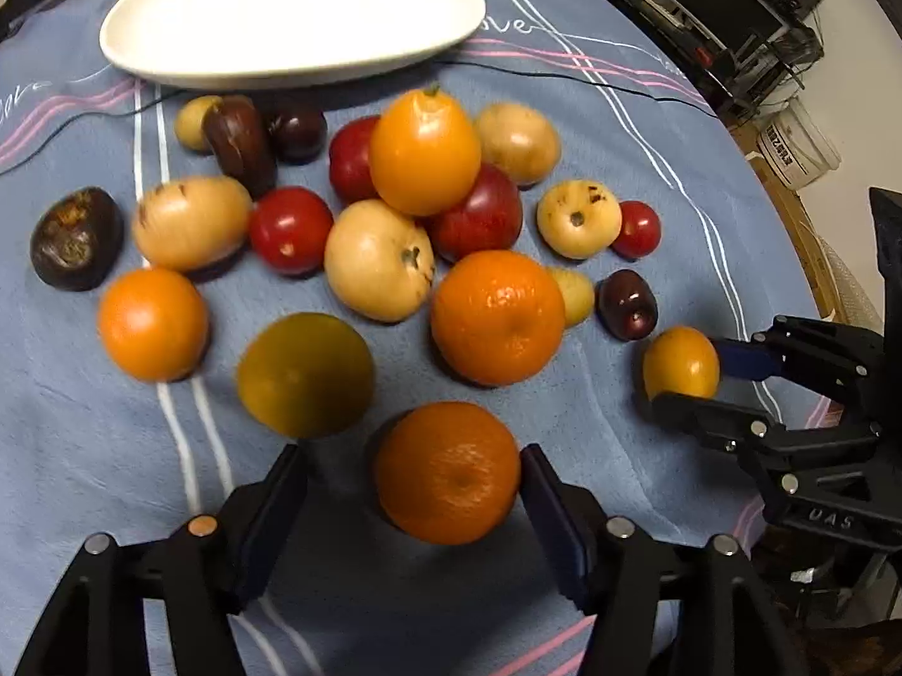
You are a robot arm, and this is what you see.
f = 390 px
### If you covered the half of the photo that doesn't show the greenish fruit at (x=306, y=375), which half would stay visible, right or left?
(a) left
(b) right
(a) left

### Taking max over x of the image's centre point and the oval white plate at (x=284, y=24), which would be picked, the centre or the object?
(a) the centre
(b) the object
(a) the centre

